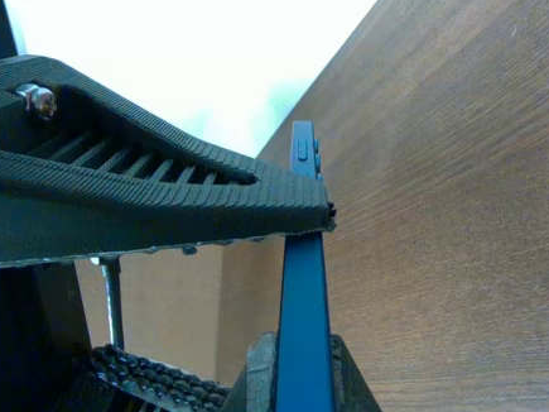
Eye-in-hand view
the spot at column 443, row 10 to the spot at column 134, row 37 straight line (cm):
38.0
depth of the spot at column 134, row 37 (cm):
53.4
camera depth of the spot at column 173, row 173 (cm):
9.1
